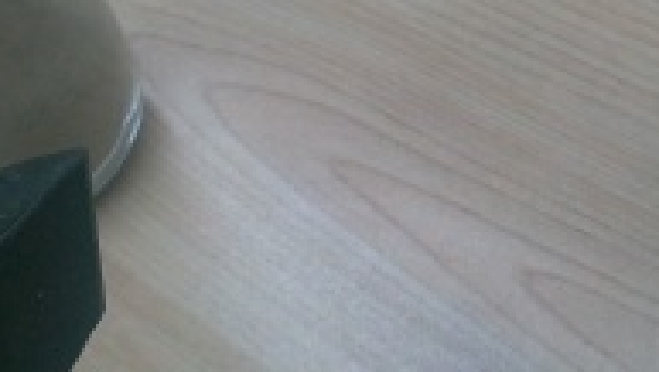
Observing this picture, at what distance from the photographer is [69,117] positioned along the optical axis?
0.16 meters

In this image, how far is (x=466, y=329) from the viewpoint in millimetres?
163

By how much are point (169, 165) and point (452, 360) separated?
0.274 feet

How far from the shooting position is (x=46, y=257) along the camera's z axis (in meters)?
0.08

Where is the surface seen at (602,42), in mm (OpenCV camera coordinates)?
(75, -39, 198)

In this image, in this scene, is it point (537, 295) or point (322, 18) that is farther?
point (322, 18)

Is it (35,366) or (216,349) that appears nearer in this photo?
(35,366)

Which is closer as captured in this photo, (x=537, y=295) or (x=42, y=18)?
(x=42, y=18)

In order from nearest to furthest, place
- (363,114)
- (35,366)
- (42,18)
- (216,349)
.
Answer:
(35,366) → (42,18) → (216,349) → (363,114)

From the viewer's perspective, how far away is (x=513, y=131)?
7.34 inches

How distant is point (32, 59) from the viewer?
0.476 feet

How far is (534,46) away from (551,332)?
0.263 feet

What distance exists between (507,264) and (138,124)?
97 millimetres

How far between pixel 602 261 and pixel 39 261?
5.10 inches

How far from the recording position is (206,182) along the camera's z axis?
7.28 inches

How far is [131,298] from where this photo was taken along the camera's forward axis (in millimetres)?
172

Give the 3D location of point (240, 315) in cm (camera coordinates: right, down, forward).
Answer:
(-2.0, 2.9, 16.8)

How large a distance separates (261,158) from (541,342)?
0.260 feet

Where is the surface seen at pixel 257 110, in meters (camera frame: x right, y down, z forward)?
(-0.019, -0.020, 0.195)

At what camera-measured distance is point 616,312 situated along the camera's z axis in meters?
0.16

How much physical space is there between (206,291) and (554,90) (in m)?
0.10

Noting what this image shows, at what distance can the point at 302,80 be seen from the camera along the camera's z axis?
19.8cm

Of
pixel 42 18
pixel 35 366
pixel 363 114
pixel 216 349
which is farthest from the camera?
pixel 363 114
